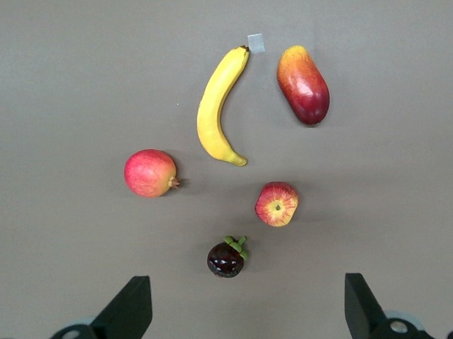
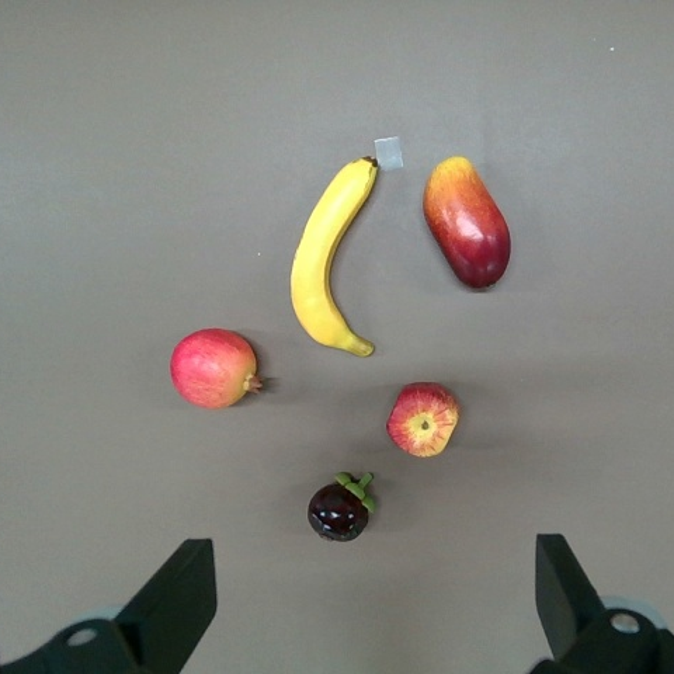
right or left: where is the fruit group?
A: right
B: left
A: right
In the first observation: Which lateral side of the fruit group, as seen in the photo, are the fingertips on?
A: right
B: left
B: left
